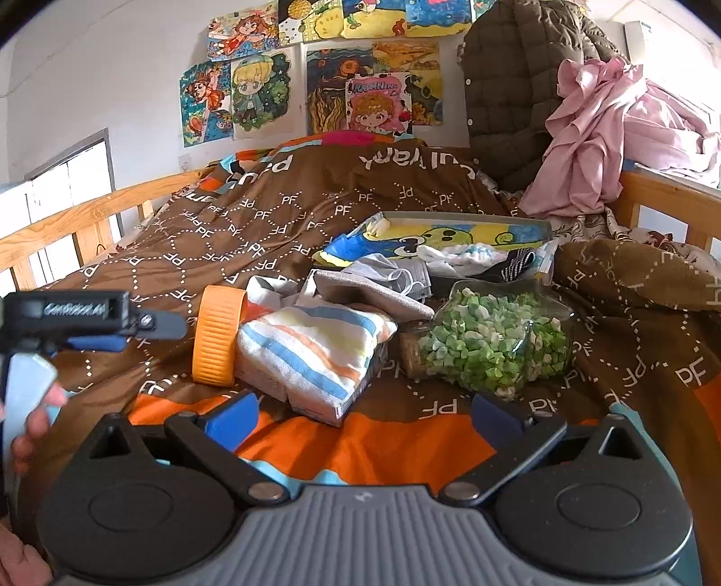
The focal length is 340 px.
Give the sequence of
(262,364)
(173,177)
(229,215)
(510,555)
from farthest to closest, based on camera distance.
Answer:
(173,177)
(229,215)
(262,364)
(510,555)

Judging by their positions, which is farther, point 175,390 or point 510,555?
point 175,390

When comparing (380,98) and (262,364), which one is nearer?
(262,364)

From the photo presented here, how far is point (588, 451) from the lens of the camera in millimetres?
61

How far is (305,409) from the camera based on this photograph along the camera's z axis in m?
0.284

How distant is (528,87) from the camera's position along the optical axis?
672 millimetres

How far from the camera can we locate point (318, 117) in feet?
3.761

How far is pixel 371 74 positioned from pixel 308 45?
0.963 feet

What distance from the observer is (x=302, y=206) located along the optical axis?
715 mm

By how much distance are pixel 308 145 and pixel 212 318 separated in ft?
2.425

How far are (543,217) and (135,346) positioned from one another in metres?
0.721

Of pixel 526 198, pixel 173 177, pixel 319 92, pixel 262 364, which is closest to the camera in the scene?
pixel 262 364

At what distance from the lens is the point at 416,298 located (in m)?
0.382

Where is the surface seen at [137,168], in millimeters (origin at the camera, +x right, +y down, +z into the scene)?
(-1103, -700, 1231)

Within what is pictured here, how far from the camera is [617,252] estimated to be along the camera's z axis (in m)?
0.326

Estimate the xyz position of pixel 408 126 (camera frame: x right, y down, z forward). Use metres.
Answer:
(0.169, -0.725, 1.151)

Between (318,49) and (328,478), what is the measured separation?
1.411 meters

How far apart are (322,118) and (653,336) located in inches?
50.59

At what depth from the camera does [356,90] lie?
3.574ft

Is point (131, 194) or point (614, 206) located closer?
point (614, 206)

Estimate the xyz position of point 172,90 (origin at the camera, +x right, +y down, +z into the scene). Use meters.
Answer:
(-0.863, -0.996, 1.063)

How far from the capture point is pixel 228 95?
3.592 feet

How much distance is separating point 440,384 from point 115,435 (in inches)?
11.03
